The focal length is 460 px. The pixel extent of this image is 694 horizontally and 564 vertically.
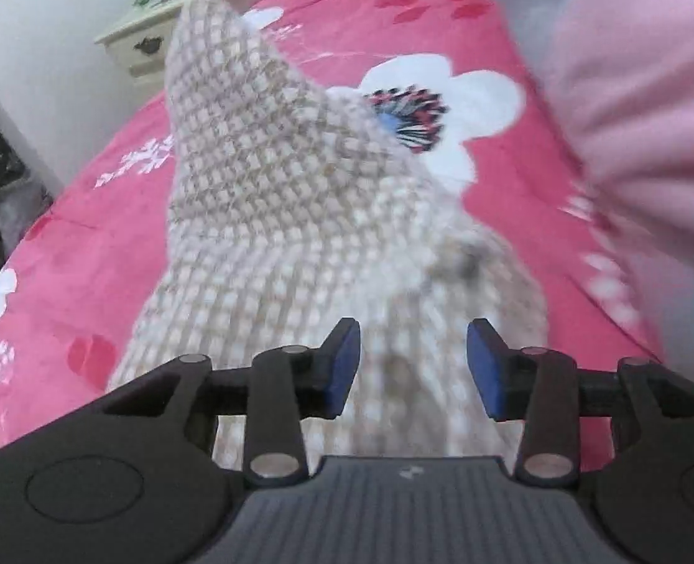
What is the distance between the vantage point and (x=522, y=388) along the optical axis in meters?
0.093

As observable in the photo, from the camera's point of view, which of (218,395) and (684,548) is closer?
(684,548)

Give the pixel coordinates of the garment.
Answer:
(278, 184)

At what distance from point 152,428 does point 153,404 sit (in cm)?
1.9

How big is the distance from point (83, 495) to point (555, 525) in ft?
0.202

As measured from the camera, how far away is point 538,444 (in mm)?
64

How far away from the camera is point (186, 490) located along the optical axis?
55 millimetres

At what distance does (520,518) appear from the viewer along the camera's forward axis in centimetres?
4.8

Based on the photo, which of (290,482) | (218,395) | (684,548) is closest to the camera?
(684,548)

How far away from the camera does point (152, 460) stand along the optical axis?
60mm

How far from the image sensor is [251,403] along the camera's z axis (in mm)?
83

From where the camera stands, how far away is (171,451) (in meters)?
0.063

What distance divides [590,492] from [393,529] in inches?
1.07

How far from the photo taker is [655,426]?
5.9cm

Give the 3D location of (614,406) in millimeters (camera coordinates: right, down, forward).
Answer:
(51, 25, 77)

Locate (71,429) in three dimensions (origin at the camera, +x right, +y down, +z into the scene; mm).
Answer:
(-47, 25, 65)

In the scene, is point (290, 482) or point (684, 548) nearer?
point (684, 548)
